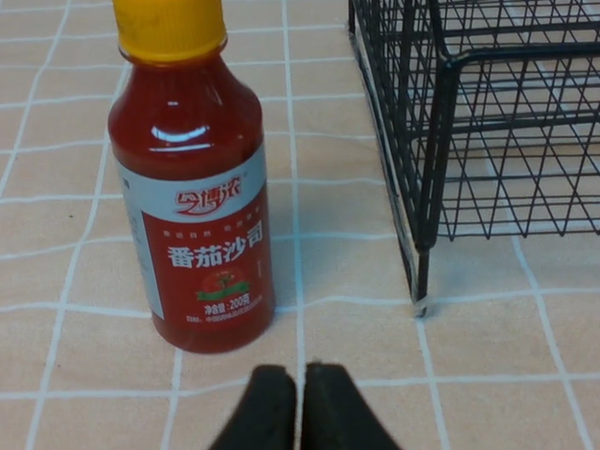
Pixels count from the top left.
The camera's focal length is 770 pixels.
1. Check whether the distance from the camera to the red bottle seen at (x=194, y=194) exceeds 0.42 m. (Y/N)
N
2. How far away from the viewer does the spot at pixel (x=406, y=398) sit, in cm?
28.6 cm
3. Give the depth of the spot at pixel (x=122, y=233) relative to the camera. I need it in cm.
35.4 cm
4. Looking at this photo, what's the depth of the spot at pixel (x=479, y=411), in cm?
28.3 cm
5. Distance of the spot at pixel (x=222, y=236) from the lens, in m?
0.262 m
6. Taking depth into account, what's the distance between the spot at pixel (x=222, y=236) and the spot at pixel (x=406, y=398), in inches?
3.7 in
